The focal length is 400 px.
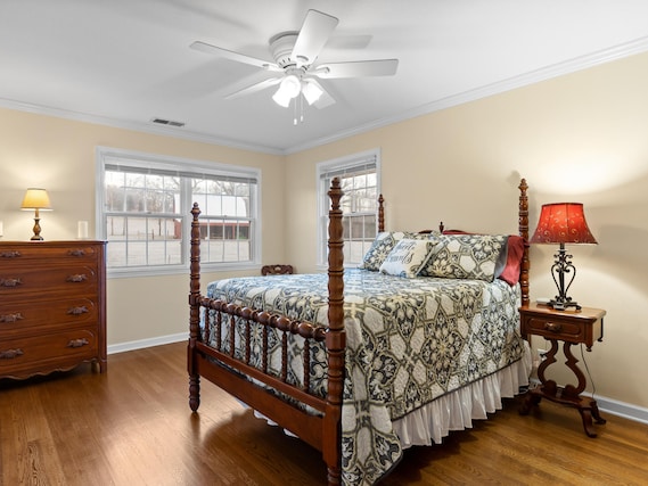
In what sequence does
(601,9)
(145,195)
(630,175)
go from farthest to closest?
(145,195) > (630,175) > (601,9)

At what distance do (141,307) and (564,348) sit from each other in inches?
154

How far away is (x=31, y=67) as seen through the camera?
2.81 meters

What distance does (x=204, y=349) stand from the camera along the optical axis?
2.65 metres

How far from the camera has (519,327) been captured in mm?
2751

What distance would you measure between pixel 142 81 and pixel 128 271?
6.65ft

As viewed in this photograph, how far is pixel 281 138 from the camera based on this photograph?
15.9ft

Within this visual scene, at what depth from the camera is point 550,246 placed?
2984 mm

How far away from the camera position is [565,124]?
292 centimetres

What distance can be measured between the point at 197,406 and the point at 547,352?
254 centimetres

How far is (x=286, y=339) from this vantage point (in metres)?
2.00

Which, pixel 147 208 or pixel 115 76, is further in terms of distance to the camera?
pixel 147 208

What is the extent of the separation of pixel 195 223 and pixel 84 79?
5.00ft

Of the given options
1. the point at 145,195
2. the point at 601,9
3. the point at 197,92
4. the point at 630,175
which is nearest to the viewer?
the point at 601,9

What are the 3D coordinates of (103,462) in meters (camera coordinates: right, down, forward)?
(-1.17, 1.17, 2.09)

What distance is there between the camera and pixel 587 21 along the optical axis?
232 cm

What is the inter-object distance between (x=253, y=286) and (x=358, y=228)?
2.36 metres

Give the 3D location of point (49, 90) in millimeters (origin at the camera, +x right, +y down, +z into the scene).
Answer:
(-2260, -1255, 3235)

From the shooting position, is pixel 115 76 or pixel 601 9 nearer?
pixel 601 9

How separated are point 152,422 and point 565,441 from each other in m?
2.54

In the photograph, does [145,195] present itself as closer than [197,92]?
No

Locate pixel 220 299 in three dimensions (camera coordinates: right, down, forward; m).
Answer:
(-0.68, 0.37, 2.59)

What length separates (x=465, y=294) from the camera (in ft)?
7.95
